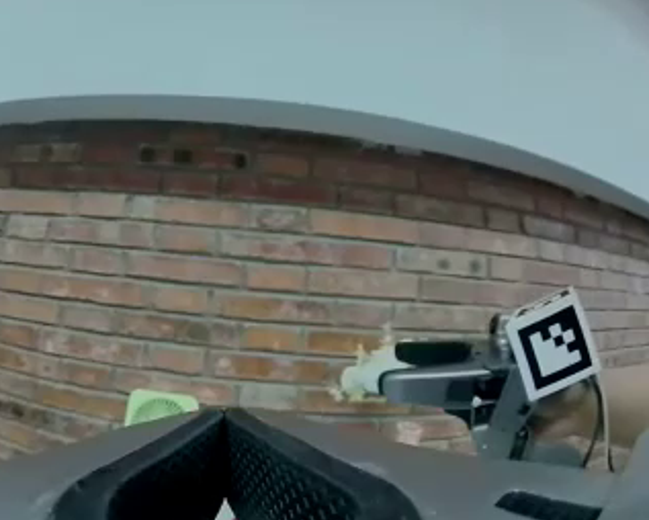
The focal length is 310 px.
- point (x=99, y=168) observed depth: 50.4 cm
- point (x=41, y=289) distance from lens: 44.7 cm
- depth reading for point (x=293, y=371): 58.1 cm
- depth of point (x=66, y=340): 45.5 cm
